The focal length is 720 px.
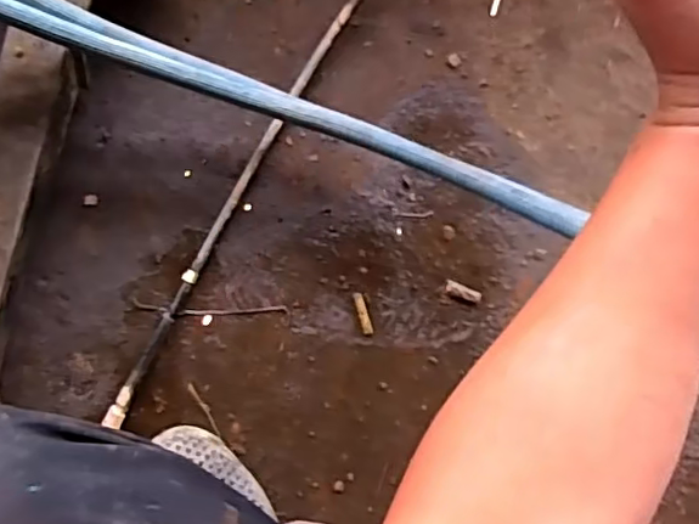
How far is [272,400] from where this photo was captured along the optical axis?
24.74 inches

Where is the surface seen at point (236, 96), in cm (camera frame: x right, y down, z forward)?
(-8.7, -12.2, 53.5)

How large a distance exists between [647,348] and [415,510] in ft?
0.399

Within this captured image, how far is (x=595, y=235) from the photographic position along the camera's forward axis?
0.355 m

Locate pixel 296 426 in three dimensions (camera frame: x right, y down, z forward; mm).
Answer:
(-51, 147, 637)

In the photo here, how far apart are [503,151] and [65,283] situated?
1.321 feet

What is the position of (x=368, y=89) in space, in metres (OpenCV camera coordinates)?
(0.012, -0.149, 0.643)

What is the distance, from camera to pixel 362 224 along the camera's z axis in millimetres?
644

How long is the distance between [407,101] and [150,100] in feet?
0.734

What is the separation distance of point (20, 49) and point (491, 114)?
0.398 m

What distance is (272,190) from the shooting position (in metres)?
0.631

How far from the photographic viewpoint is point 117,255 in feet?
1.982

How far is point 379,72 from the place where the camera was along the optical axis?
0.643m

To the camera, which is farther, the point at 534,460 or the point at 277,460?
the point at 277,460

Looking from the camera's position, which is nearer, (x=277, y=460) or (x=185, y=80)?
(x=185, y=80)

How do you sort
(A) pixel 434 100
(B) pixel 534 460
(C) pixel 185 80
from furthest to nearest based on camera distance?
(A) pixel 434 100 > (C) pixel 185 80 > (B) pixel 534 460

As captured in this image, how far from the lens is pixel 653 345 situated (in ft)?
1.089

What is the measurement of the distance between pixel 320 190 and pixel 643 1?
1.164 ft

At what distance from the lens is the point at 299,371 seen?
0.633 m

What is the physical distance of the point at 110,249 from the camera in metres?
0.603

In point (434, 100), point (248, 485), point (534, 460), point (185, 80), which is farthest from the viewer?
point (434, 100)

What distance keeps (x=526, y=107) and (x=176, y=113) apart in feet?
0.999

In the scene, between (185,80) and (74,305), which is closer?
(185,80)
